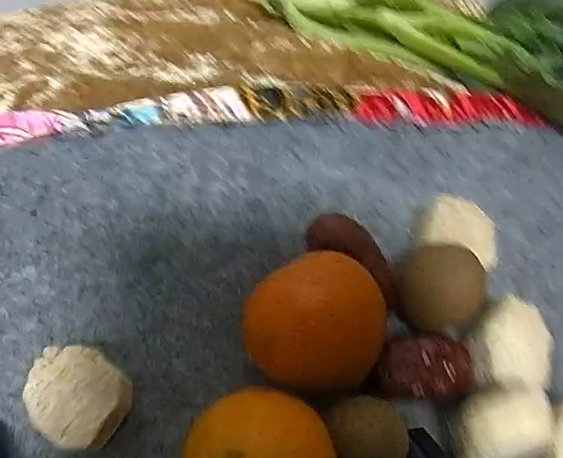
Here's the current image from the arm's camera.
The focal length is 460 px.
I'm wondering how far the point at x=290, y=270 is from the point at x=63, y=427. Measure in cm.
6.3 centimetres
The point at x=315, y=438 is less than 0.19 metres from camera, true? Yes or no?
yes
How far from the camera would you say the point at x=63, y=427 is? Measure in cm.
8.3 centimetres
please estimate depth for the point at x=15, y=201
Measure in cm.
12.5 centimetres
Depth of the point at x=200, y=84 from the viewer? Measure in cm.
17.5 centimetres
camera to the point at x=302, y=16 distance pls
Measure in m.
0.220 metres
